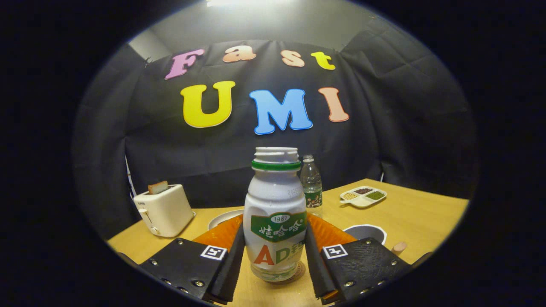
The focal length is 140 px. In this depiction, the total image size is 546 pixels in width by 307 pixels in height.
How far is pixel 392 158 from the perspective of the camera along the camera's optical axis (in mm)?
787

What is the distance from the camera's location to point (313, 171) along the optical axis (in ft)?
1.08

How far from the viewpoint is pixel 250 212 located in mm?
97

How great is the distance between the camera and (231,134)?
69.7 centimetres

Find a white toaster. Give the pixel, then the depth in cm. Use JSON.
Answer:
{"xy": [164, 210], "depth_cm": 26.5}

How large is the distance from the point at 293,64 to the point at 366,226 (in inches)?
44.01

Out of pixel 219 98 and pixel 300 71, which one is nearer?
pixel 219 98

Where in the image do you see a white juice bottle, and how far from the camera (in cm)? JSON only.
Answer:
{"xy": [275, 212], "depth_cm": 9.0}

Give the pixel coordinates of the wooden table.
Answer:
(426, 212)

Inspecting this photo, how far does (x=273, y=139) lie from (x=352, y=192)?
501 millimetres

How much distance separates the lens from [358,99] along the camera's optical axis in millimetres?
861

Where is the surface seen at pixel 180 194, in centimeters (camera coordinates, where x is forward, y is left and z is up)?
(39.0, 33.8, -14.2)

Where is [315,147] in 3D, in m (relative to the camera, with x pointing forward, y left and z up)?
(0.824, -0.232, 0.077)

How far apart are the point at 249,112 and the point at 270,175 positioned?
0.71 metres

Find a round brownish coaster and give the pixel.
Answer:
[300,271]

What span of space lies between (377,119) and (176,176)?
1.42 metres

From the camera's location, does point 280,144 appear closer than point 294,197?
No

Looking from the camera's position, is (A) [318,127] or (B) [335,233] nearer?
(B) [335,233]

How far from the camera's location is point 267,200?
0.09 metres

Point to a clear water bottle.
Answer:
(311, 184)

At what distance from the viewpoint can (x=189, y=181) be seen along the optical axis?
62.6 centimetres

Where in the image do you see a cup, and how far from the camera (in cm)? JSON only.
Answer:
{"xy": [366, 233], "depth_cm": 14.2}

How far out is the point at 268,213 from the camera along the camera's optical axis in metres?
0.09
